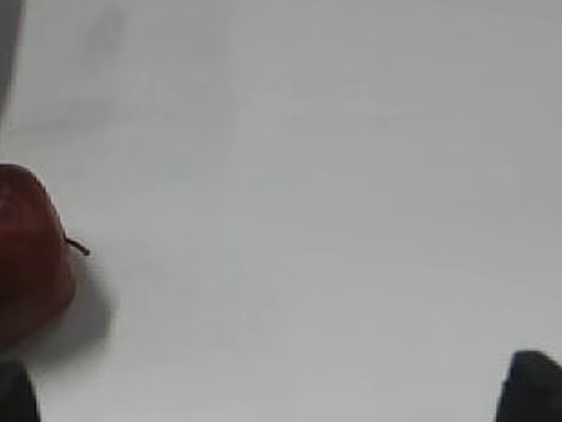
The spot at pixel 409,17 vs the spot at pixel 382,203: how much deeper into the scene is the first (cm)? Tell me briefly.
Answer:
Depth difference is 8.7 centimeters.
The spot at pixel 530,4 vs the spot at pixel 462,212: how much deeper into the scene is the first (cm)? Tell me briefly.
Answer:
Depth difference is 9.9 centimeters.
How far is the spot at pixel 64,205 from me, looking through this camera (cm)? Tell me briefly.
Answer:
Approximately 42.5 centimeters.
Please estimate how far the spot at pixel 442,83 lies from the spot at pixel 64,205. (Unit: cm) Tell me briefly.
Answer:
My estimate is 20.9 centimeters.
